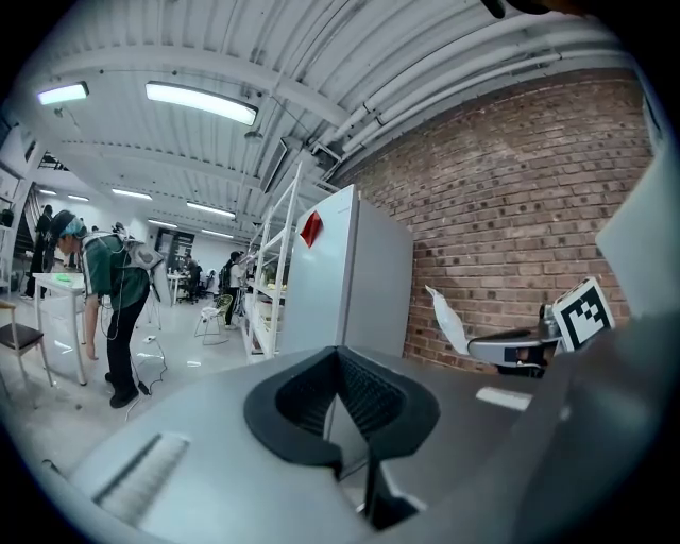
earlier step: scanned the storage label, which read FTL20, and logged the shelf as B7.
Q1. From the camera, how far is the sheet at pixel (449,318) in centimeters?
A1. ~21.5 centimetres

Q2. What's the depth to the spot at pixel (255,226) in centimeters?
A2. ~349.8 centimetres

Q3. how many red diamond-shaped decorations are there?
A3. just one

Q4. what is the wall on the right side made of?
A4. brick

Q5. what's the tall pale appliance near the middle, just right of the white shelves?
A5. a fridge

Q6. Estimate depth: the spot at pixel (473,300). Answer in centimeters.
A6. ~66.3 centimetres

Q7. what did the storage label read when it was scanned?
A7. the storage label read FTL20.

